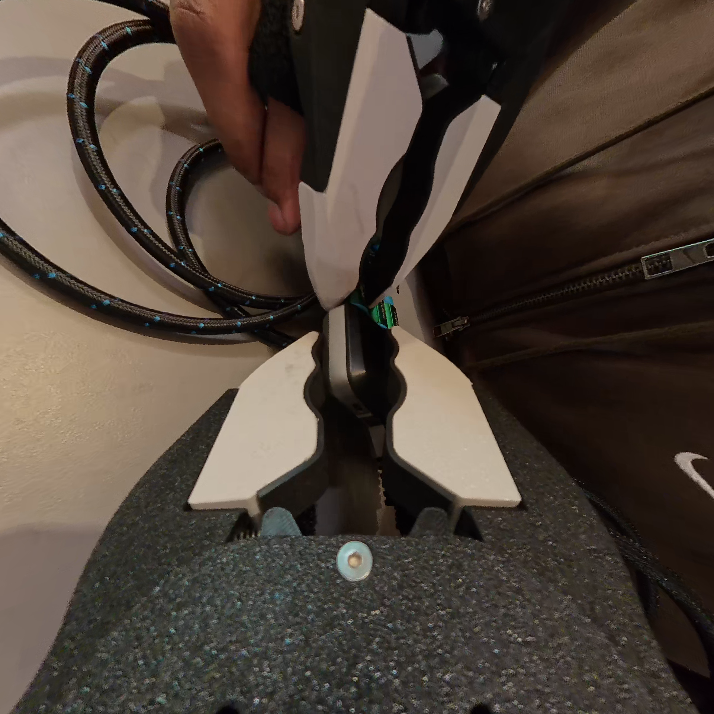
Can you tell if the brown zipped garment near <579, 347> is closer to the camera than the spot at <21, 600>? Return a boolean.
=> false
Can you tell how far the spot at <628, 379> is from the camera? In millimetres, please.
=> Around 146 millimetres.
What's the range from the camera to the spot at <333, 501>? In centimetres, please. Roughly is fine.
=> Roughly 14 centimetres.
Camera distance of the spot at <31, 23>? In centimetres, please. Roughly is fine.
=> Somewhere near 11 centimetres.
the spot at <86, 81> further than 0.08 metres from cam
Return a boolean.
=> true
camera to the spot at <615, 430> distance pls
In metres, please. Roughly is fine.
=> 0.15 metres from the camera.
